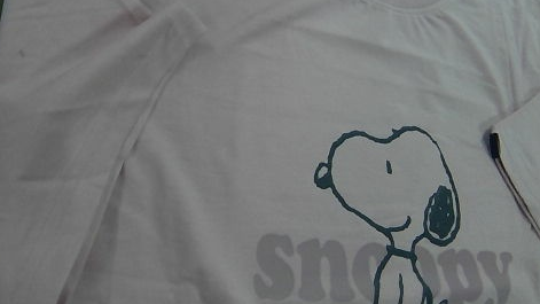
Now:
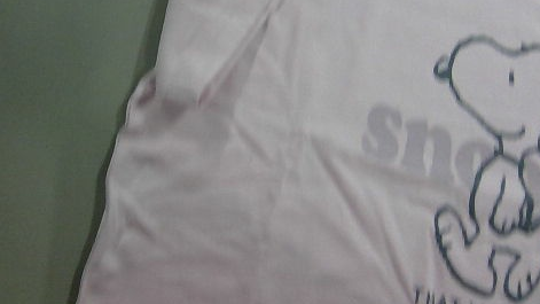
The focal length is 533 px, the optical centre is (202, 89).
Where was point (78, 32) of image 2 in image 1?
out of view
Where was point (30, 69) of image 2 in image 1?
out of view
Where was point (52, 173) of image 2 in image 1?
out of view
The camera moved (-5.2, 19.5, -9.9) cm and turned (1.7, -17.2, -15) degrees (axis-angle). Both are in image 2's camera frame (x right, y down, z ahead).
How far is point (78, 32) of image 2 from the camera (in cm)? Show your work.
Match in image 1: out of view, so can't triangulate
Depth ≈ 31.7 cm
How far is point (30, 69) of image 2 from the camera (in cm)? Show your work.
Match in image 1: out of view, so can't triangulate
Depth ≈ 30.8 cm
